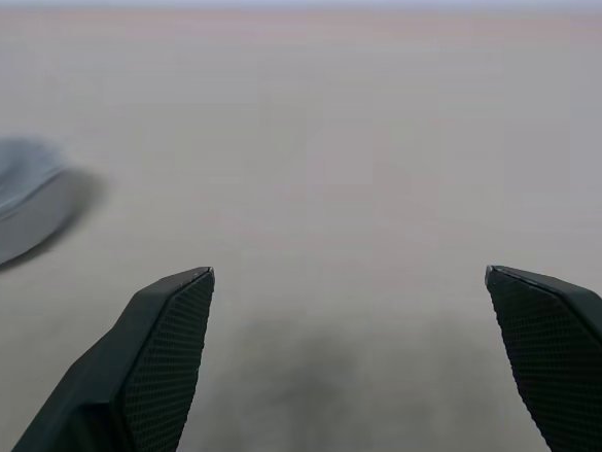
depth at the spot at pixel (141, 392): 6.2cm
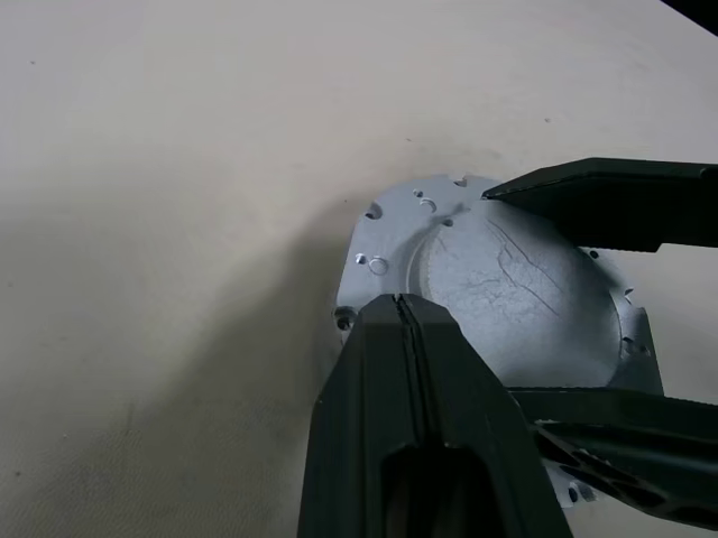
depth at the spot at pixel (64, 249): 11.6cm
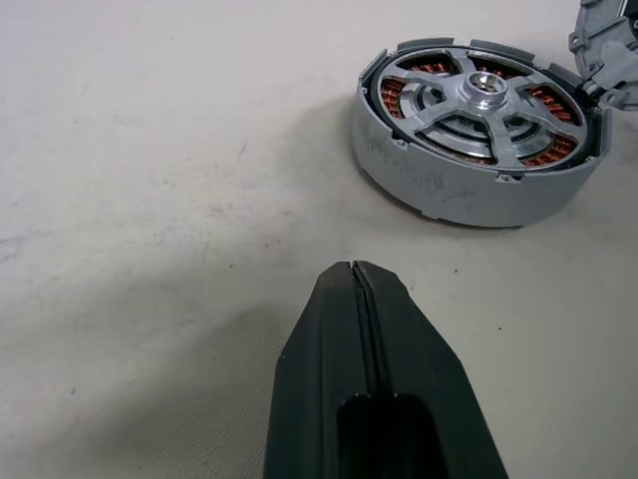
depth at the spot at pixel (470, 89): 14.0cm
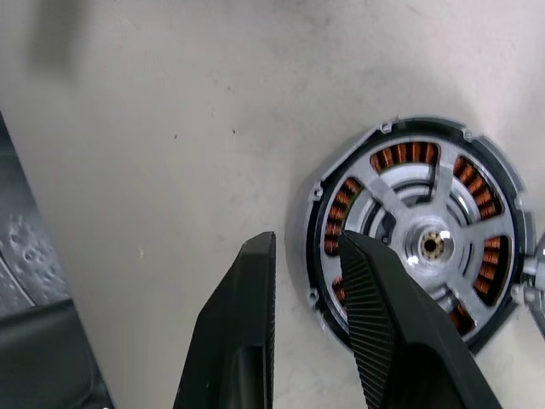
depth at the spot at pixel (221, 175): 13.4cm
